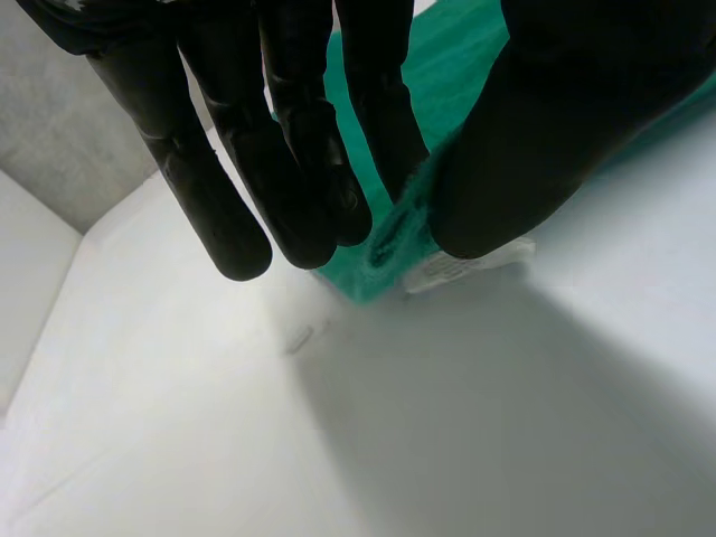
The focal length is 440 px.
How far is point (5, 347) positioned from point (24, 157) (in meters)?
0.346

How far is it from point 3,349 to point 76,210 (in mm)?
334

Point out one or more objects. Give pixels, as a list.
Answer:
- towel (387, 239)

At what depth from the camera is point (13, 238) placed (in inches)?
20.51

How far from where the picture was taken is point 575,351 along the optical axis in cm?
13.5

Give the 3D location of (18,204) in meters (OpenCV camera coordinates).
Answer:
(-0.453, -0.091, 0.578)

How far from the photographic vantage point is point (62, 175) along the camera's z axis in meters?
0.636

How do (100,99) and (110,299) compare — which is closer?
(110,299)

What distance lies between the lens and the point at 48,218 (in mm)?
618

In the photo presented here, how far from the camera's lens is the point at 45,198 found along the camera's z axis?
641 mm

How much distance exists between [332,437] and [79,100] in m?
0.654

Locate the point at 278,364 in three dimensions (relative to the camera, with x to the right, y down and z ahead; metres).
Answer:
(-0.037, 0.042, 0.201)

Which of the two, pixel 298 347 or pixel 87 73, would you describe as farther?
pixel 87 73

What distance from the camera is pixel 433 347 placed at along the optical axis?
16.2cm

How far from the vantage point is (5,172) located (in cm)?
60.7

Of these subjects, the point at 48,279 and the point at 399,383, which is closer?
the point at 399,383

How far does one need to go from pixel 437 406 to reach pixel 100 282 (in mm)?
417

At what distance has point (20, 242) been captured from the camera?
0.526m
